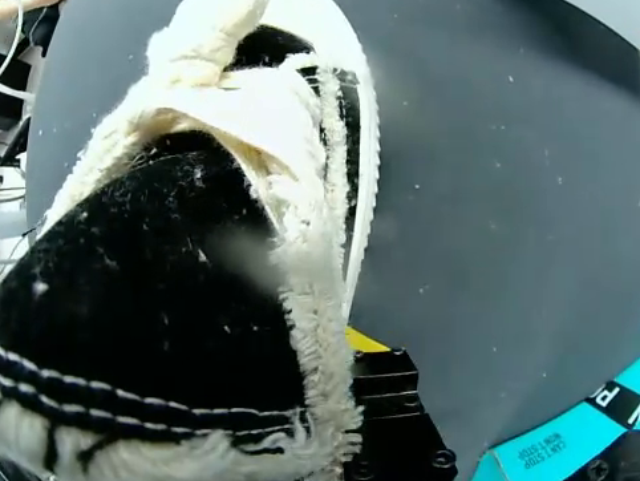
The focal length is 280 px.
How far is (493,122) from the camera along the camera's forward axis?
0.125m

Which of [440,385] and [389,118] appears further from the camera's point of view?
[440,385]

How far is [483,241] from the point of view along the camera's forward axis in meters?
0.134

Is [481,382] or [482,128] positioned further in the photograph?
[481,382]

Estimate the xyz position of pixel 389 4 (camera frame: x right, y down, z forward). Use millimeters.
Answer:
(40, -136, 116)

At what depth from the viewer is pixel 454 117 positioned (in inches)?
4.95

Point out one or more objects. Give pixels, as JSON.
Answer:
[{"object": "shoe", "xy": [165, 279]}, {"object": "teal shoebox", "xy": [563, 447]}]

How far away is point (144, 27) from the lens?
0.402ft

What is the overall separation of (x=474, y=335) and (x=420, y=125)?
0.405ft

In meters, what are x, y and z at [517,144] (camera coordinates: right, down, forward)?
(0.114, -0.054, 0.125)

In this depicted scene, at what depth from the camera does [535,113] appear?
12.1 cm

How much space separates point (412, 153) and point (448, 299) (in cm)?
8.0

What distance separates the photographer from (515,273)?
0.136m

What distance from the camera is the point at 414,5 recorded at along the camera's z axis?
11.5 cm

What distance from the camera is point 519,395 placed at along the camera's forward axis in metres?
0.149

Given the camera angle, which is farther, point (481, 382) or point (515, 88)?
point (481, 382)

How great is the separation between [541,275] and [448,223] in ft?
0.260

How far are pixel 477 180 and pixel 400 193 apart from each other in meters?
0.045
